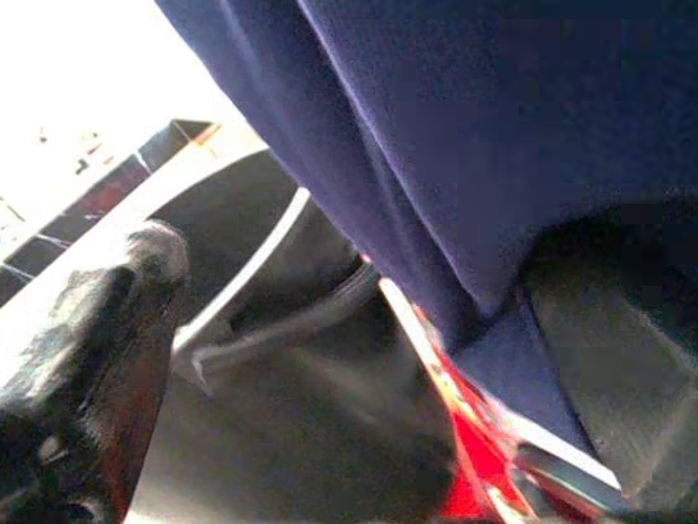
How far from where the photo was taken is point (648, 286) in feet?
0.224

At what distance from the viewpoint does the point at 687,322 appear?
63mm

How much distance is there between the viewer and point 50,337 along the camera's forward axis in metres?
0.060

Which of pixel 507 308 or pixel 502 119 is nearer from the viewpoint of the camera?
pixel 502 119

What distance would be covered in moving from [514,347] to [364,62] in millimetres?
63

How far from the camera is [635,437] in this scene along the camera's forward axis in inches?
2.83

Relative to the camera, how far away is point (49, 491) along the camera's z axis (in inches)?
2.27

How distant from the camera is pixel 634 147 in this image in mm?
63

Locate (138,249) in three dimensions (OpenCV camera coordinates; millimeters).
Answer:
(-32, -2, 79)

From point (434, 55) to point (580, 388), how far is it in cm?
5.6

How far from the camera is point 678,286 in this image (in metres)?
0.069

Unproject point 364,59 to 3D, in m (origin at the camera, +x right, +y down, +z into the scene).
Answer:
(0.002, -0.025, 0.064)

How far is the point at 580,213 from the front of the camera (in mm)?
73

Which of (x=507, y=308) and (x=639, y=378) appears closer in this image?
(x=639, y=378)

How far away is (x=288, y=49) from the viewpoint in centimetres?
8.1

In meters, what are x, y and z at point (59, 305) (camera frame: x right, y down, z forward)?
(-0.039, 0.006, 0.069)

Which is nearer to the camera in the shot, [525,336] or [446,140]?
[446,140]

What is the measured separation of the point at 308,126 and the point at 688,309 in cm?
6.4

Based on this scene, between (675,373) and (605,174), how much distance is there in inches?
0.99

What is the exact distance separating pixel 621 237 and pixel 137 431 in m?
0.072

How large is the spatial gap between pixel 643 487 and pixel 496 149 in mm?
50
